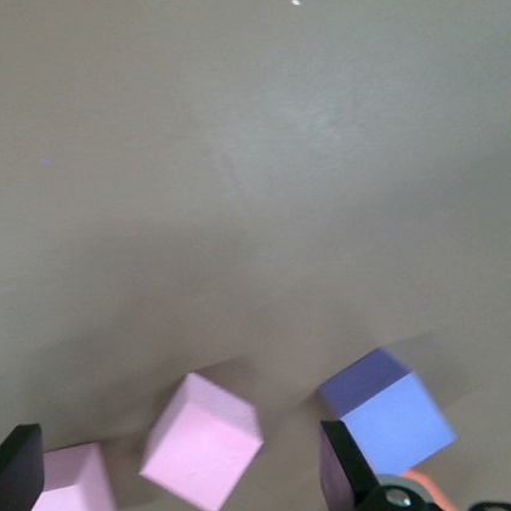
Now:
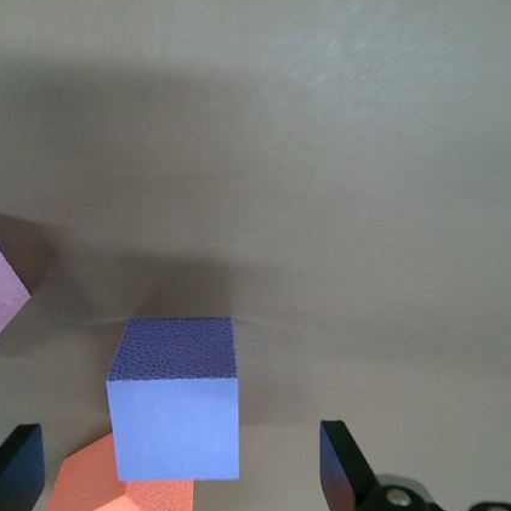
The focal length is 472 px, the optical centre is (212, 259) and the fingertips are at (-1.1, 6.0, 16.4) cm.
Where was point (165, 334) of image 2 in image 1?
[348, 379]
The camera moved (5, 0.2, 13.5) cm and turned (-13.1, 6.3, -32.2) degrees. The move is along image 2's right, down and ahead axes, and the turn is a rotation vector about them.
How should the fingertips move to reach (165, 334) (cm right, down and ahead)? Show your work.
Same point in image 1: (348, 379)
Lens distortion: small
Corrected for the turn = (348, 379) rotated by (13.1, -6.3, 32.2) degrees = (241, 309)
Parallax in x = 241 − 165 = 76 px
Pixels from centre = 241 − 212 = 29 px
Depth = (focal length × move right − pixels from centre × move ahead) ÷ parallax = (472 × 5 − 29 × 13.5) ÷ 76 = (2360 − 391.5) ÷ 76 = 1968.5 ÷ 76 = 25.9 cm
Right of the camera = (x − centre x) × depth ÷ focal length = (165 − 212) × 25.9 ÷ 472 = -2.6 cm
Down from the camera = (y − centre y) × depth ÷ focal length = (334 − 259) × 25.9 ÷ 472 = 4.1 cm
Offset = (right, down, depth) − fingertips = (-2.6, 4.1, 25.9) − (-1.1, 6.0, 16.4) = (-1.5, -1.9, 9.5) cm
Would the fingertips close on that exact spot? no
